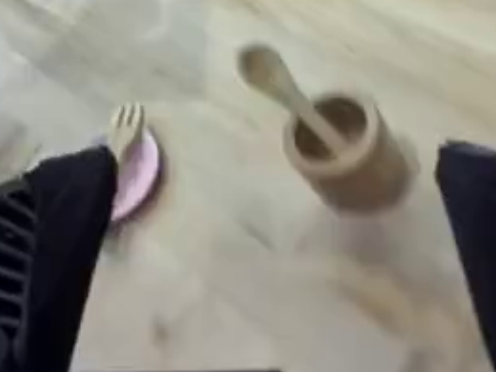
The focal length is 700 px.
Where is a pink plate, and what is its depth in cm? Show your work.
Location: (142, 165)
Edges: (113, 220), (157, 144)
Size in the image = √((157 − 113)² + (220 − 144)²) = 88 px
Physical size ≈ 6.1 cm
Depth = focal length × physical size / size in the image = 700 × 6.1 / 88 = 48.5 cm
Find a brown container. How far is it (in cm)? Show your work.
Location: (360, 179)
Edges: (307, 179), (387, 131)
Size in the image = √((387 − 307)² + (179 − 131)²) = 93 px
Physical size ≈ 5.2 cm
Depth = focal length × physical size / size in the image = 700 × 5.2 / 93 = 39.1 cm
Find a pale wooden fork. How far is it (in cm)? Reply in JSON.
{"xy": [125, 129], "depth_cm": 51.2}
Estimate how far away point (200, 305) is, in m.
0.436
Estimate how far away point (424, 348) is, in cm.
37.2
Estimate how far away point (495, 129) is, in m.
0.420
